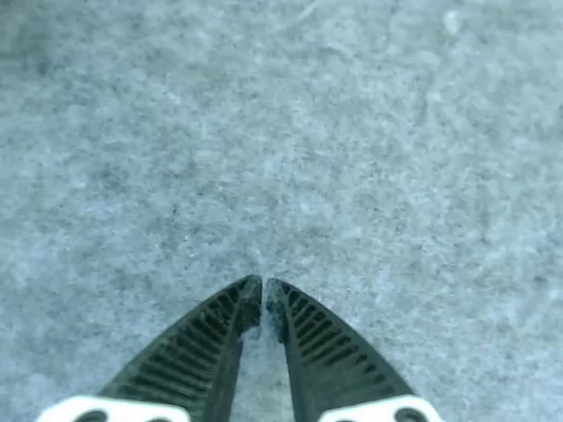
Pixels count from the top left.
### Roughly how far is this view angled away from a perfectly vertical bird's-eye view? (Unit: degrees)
8°

